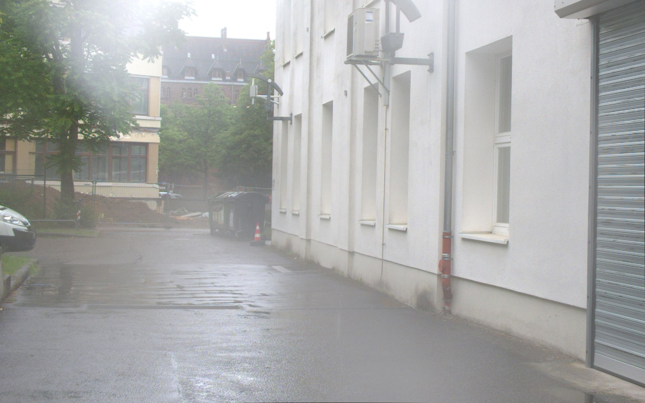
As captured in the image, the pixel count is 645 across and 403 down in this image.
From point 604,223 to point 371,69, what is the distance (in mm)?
9862

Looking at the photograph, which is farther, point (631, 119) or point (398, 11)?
point (398, 11)

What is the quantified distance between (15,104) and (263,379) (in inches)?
1560

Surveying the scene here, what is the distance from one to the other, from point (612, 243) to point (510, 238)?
12.7 ft

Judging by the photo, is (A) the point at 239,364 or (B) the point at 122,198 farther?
(B) the point at 122,198

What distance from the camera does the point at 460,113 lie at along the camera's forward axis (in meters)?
14.7

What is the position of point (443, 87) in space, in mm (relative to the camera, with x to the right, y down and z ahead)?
(1640, -1444, 15284)

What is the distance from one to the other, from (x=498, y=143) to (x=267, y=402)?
21.9 ft

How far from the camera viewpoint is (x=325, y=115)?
79.9ft

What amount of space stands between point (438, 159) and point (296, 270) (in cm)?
749

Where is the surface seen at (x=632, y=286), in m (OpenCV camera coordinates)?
(2.65, 0.75, 9.77)

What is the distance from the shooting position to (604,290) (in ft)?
34.0

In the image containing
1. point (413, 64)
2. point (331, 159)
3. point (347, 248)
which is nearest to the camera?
point (413, 64)

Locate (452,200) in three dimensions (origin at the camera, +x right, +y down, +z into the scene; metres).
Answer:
(1.71, 0.04, 14.95)

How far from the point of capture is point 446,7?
15.1 meters

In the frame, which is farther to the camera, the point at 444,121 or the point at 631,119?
the point at 444,121

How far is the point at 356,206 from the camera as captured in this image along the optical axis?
798 inches

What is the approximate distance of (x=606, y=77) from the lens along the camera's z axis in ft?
33.8

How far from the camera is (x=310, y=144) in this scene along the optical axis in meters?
25.3

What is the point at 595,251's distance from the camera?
1058 cm

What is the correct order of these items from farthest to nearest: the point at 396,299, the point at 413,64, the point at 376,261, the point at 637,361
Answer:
the point at 376,261
the point at 396,299
the point at 413,64
the point at 637,361

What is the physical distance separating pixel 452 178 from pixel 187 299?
4574mm

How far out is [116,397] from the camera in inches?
345
